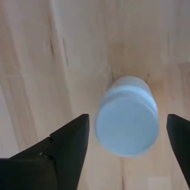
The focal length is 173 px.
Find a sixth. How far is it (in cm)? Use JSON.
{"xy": [126, 116], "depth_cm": 9.3}
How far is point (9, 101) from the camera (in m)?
0.180
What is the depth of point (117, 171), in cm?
18.4
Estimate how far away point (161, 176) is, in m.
0.179
